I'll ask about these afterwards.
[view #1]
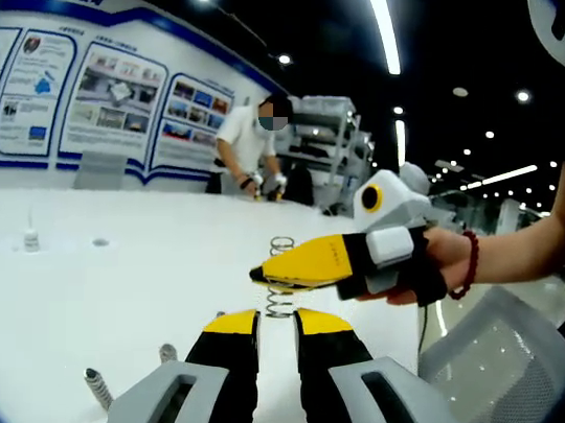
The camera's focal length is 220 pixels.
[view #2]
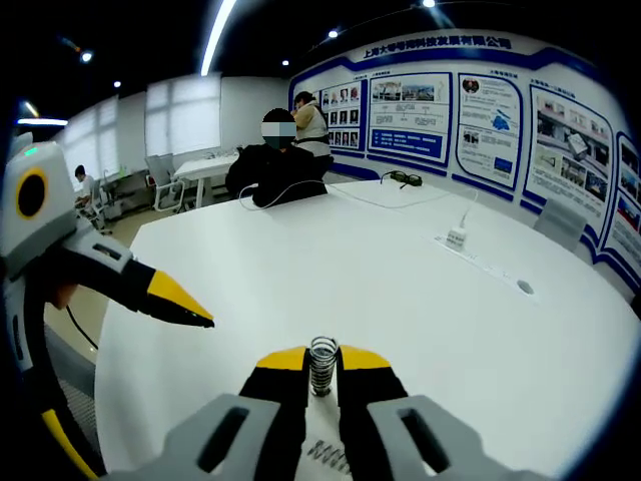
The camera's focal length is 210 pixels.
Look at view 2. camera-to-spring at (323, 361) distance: 103 mm
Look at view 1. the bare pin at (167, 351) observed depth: 139 mm
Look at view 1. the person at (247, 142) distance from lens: 1510 mm
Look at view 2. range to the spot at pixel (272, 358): 83 mm
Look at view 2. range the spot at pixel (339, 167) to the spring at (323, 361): 3517 mm
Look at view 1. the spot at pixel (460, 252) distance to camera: 164 mm
